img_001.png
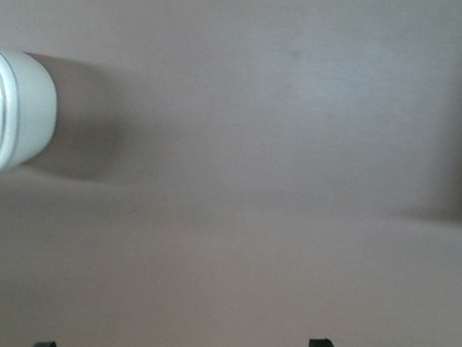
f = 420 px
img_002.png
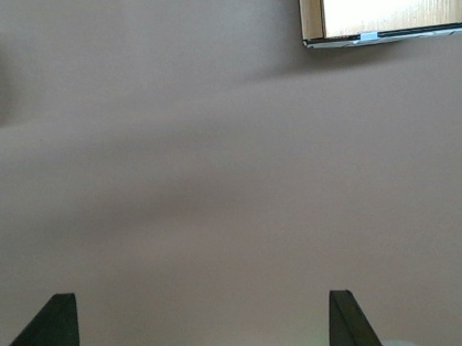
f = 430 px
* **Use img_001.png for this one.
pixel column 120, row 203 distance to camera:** 0.516 m
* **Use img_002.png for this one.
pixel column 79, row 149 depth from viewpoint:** 0.651 m
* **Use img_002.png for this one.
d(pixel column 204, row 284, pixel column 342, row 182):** 0.282 m
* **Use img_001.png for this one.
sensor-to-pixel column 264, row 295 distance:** 0.550 m
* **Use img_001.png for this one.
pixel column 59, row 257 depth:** 0.526 m
